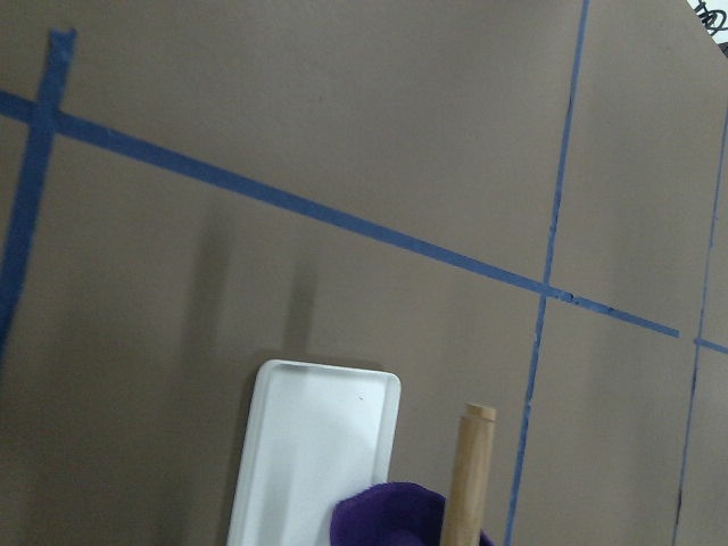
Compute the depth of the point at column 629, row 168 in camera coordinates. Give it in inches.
22.9
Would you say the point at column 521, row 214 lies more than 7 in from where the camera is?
yes
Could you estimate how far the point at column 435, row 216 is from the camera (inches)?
15.4
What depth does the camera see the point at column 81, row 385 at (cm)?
24.6
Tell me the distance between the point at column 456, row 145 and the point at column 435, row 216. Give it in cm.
5.9
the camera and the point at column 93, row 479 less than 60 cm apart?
yes
